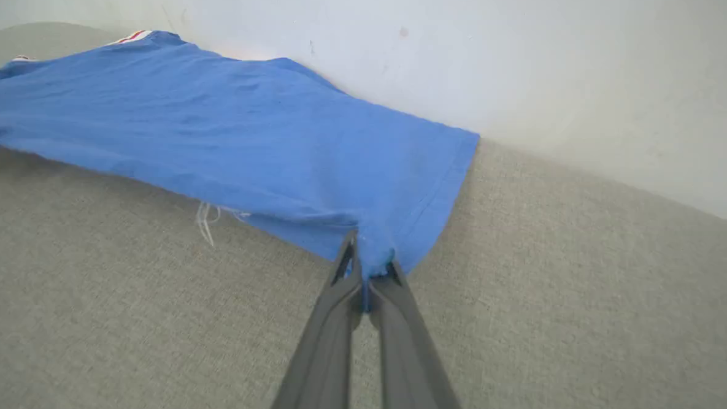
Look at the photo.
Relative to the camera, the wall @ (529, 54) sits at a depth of 31.4 cm.
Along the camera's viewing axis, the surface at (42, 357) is 15.2 cm out.
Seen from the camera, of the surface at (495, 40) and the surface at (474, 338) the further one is the surface at (495, 40).
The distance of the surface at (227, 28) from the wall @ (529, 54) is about 42.2 cm.
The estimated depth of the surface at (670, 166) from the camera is 33.9 cm.
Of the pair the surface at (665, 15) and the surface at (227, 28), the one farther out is the surface at (227, 28).
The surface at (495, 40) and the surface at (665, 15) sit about 14.4 cm from each other.
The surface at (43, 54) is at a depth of 36.5 cm.
